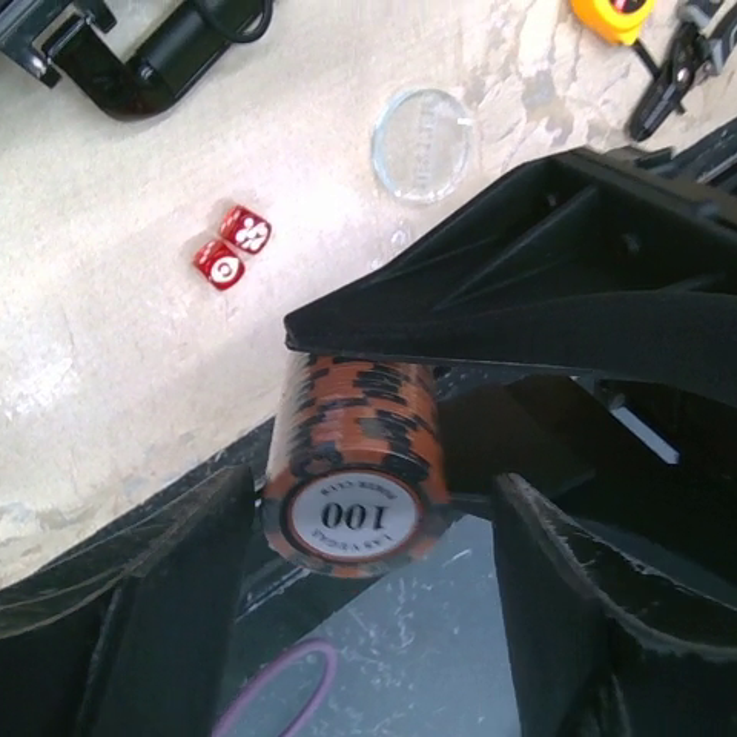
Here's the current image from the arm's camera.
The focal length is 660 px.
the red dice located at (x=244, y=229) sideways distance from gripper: 66 mm to the left.
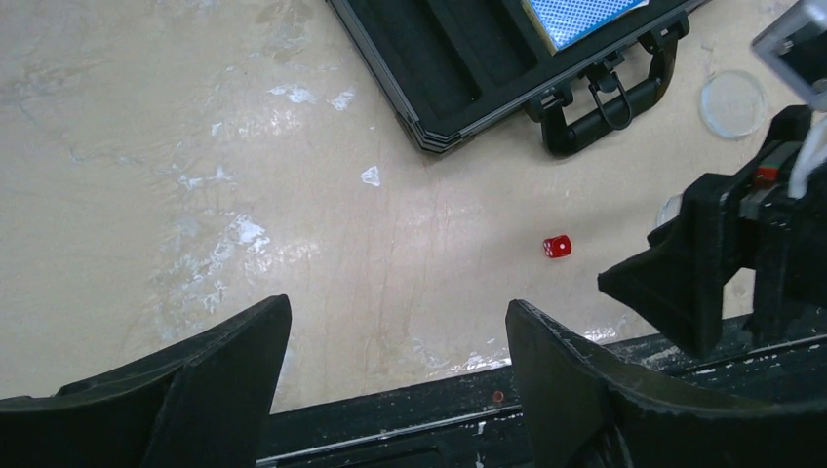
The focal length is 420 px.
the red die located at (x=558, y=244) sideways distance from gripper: 127 mm to the right.
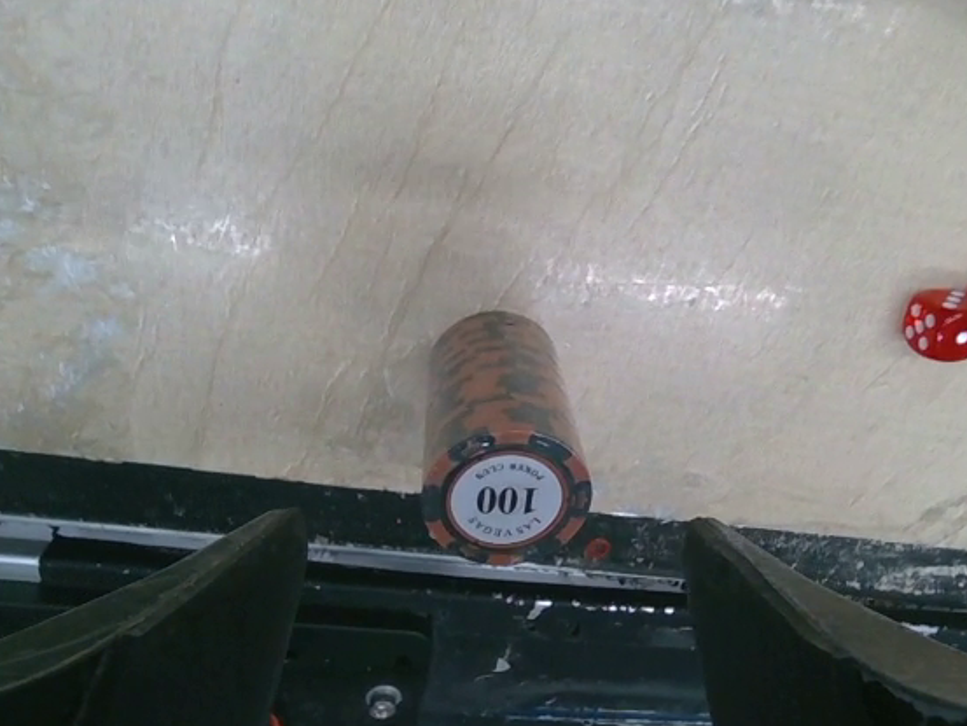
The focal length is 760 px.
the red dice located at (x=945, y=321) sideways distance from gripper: 132 mm to the right.
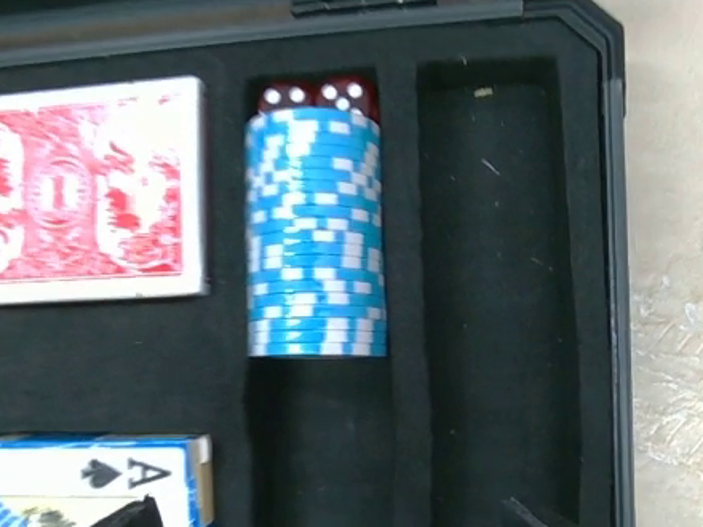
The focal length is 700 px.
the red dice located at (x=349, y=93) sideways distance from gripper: 7 mm to the right.
